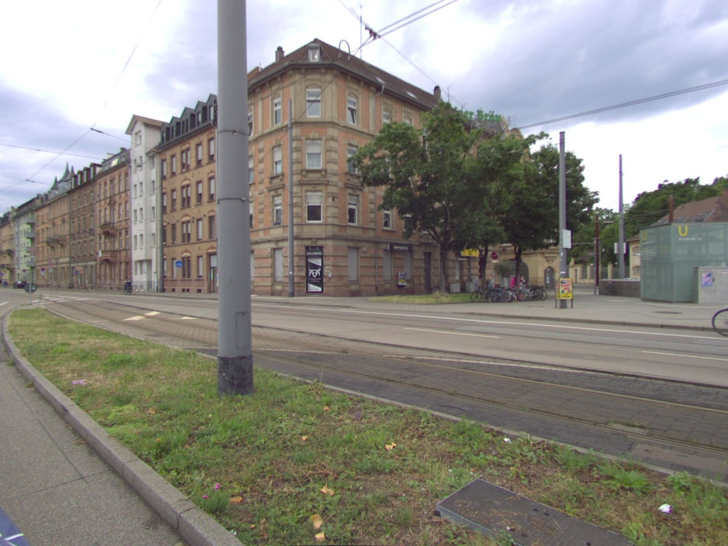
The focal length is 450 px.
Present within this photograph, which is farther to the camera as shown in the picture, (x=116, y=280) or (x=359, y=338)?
(x=116, y=280)

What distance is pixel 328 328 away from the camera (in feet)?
44.2

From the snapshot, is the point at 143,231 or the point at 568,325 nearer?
the point at 568,325

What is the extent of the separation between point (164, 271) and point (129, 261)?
9654 millimetres

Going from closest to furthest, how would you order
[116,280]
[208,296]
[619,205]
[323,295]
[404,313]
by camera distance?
[404,313] < [323,295] < [208,296] < [619,205] < [116,280]

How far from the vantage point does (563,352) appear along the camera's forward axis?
9062mm

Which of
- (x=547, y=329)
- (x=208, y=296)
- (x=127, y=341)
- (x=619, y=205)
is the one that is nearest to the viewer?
(x=127, y=341)

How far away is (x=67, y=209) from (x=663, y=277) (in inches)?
3079

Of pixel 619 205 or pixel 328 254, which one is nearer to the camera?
pixel 328 254

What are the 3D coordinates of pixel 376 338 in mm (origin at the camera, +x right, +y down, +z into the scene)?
(289, 1562, 11181)

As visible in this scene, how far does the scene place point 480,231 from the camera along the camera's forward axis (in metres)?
31.3

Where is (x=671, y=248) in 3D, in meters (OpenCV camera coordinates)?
(16.09, -1.25, 24.84)

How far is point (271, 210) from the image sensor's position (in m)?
32.4

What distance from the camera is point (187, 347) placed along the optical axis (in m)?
9.62

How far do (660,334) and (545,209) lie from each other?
899 inches

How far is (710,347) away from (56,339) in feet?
47.3

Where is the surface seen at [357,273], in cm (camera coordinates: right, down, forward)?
(-49, 4, 3285)

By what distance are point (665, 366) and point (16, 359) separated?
35.4ft

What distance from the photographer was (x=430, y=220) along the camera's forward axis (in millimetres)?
27082

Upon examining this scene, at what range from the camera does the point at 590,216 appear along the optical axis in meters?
37.5

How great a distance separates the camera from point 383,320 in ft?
54.9

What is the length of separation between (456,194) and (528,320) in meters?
12.1

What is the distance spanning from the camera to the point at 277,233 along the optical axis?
32.0 m
